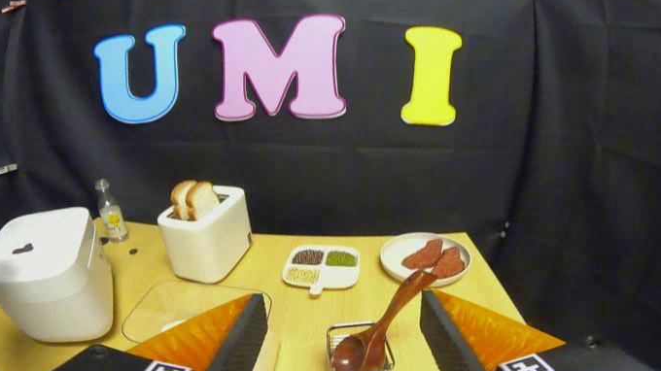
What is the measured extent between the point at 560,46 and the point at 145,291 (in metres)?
1.305

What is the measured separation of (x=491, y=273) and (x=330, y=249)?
37.1 centimetres

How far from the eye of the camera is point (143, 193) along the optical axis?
850 mm

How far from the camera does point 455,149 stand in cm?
85.5

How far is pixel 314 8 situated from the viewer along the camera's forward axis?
694mm

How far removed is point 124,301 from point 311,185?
59.6 centimetres

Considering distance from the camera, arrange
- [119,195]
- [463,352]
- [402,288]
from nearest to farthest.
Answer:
[463,352] → [402,288] → [119,195]

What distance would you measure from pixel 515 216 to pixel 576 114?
43.6 cm

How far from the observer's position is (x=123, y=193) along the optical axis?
2.767 feet

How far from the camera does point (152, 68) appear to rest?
712 millimetres

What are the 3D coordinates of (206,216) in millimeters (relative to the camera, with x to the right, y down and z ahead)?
(-241, 71, 571)

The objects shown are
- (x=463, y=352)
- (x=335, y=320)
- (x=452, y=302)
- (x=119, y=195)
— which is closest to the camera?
(x=463, y=352)

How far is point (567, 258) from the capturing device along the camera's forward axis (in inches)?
27.12

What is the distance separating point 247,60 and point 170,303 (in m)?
0.669

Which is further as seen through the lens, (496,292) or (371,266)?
(371,266)

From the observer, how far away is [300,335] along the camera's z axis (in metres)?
0.454

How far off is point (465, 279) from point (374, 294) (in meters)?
0.192

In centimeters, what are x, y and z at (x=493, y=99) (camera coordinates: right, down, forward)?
(48.8, -28.5, 80.5)

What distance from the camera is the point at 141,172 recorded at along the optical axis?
2.704 ft

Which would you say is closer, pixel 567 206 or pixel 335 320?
pixel 335 320

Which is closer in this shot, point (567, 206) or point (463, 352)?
point (463, 352)

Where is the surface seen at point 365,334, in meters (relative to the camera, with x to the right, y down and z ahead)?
(0.041, 0.203, 0.331)

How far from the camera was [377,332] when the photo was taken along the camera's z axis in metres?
0.325
